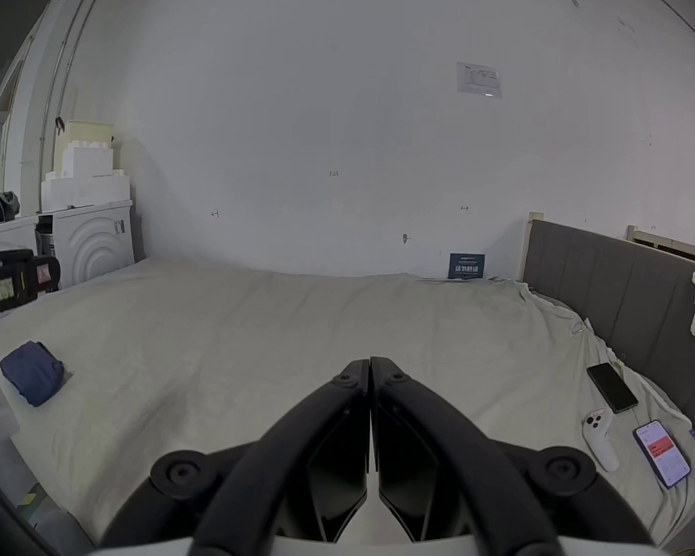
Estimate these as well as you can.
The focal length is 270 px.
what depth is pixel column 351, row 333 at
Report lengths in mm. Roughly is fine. 723 mm
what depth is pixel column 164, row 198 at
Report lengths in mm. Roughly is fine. 1308 mm
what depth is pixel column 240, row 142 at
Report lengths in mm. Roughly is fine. 1159 mm
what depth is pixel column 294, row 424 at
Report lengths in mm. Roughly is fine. 68 mm
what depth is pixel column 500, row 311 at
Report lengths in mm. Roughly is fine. 789 mm
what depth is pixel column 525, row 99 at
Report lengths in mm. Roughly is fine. 895 mm
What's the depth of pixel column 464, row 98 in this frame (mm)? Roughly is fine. 954 mm
